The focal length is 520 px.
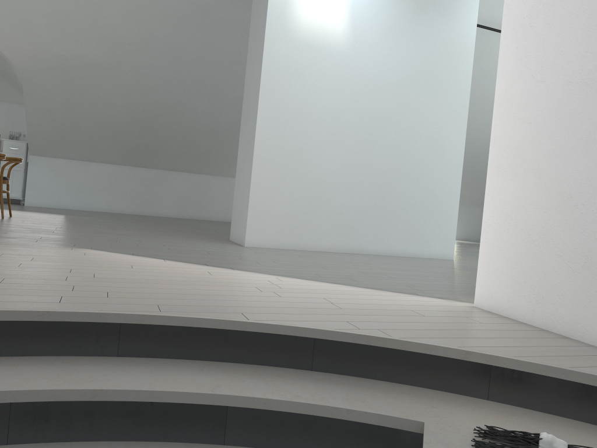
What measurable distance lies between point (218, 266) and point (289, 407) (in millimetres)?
2032

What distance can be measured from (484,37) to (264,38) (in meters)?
4.57

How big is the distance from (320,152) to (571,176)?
11.2 feet

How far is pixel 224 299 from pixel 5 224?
3.89m

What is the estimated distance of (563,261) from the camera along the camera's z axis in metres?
2.48

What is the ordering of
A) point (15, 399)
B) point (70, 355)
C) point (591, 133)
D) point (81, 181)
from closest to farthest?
point (15, 399), point (70, 355), point (591, 133), point (81, 181)

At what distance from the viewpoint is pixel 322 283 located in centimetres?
335

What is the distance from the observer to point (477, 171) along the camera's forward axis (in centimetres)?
1151

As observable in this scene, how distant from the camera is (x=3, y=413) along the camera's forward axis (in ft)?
5.32

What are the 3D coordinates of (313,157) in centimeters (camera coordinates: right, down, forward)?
(16, -56, 566)

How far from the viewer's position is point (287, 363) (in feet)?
6.92

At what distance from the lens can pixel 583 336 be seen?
2.34m

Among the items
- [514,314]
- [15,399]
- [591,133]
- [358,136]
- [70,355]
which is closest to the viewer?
[15,399]

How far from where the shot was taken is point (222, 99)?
28.6ft

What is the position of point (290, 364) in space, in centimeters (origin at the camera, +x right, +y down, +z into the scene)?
(-3, 64, 211)

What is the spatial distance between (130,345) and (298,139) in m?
3.83

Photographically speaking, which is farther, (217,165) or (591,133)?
(217,165)

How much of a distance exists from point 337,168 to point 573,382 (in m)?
4.11

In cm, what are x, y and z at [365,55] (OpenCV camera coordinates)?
(76, -173, 584)

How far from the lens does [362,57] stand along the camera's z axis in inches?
229

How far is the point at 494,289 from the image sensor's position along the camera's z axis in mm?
2895

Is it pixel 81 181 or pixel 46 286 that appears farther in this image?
pixel 81 181

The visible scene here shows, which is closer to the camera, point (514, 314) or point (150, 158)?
point (514, 314)
